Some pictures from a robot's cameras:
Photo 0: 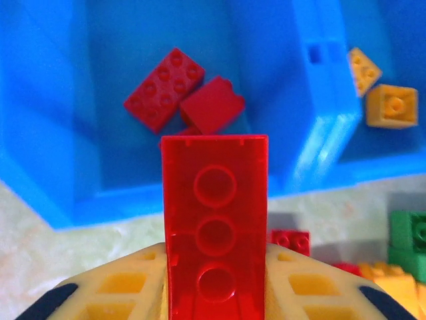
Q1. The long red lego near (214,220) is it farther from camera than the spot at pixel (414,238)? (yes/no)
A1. No

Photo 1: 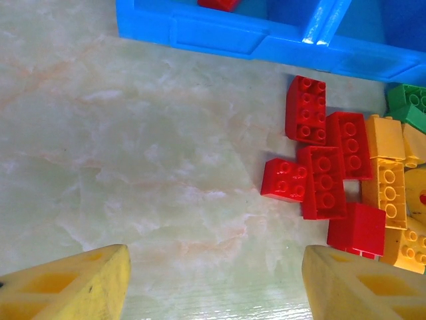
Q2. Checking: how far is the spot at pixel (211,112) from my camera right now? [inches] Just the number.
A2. 9.3

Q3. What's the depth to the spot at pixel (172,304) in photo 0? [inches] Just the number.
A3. 3.0

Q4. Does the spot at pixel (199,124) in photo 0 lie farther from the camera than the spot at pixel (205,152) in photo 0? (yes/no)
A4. Yes

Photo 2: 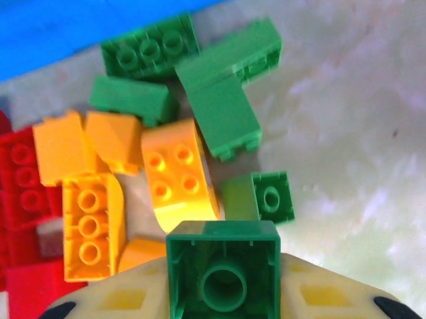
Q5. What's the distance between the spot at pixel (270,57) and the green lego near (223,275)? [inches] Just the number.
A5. 5.5

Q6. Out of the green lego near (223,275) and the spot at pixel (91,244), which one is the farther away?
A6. spot at pixel (91,244)

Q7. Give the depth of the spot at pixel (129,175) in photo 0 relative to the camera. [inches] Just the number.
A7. 8.3

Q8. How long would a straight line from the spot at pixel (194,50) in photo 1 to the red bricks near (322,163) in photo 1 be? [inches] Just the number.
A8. 6.0

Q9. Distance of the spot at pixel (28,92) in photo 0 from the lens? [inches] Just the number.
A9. 4.9

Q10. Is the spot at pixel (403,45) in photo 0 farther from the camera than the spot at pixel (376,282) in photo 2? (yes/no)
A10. Yes

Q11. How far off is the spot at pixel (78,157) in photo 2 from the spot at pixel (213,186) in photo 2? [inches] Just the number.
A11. 3.3

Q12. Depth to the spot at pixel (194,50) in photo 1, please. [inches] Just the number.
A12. 9.1

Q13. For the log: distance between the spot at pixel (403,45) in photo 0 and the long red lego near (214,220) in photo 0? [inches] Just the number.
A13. 10.5

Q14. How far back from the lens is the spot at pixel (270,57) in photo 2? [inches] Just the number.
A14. 6.9

